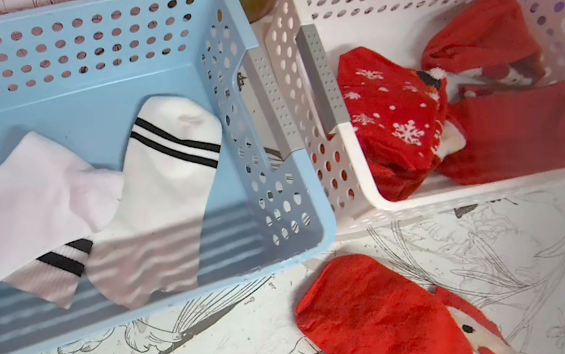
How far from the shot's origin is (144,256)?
297 mm

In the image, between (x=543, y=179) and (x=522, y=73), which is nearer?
(x=543, y=179)

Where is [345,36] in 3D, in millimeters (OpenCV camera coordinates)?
(54, -129, 462)

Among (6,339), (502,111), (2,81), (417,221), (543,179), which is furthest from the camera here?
(502,111)

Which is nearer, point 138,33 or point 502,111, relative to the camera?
point 138,33

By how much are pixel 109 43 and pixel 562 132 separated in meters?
0.411

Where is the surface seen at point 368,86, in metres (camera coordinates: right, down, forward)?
(0.066, -0.070, 0.398)

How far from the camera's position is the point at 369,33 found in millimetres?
474

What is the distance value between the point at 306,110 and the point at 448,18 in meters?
0.232

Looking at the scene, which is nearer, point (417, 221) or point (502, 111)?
point (417, 221)

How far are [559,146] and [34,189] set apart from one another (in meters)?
0.466

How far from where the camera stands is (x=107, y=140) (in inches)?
13.01

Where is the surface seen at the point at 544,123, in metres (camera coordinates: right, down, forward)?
(0.228, -0.040, 0.467)

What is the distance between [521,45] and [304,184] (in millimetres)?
276

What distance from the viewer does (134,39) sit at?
329 millimetres

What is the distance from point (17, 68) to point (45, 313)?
0.587 feet

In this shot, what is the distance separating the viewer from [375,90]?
394 millimetres

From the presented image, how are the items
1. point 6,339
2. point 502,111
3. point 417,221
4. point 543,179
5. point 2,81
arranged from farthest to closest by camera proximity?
1. point 502,111
2. point 417,221
3. point 543,179
4. point 2,81
5. point 6,339

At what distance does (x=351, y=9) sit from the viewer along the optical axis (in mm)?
449

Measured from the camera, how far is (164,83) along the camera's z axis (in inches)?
14.55

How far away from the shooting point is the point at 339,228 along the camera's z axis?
0.360 metres

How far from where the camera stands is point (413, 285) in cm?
33.1

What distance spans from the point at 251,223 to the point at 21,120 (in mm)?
212
